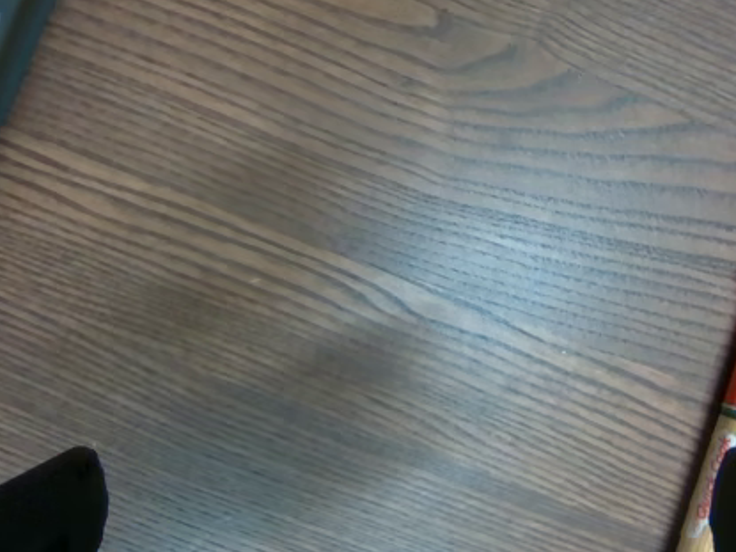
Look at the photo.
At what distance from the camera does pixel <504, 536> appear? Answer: 26.5 cm
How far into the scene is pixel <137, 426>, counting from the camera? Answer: 26.3 cm
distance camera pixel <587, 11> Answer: 26.7 cm
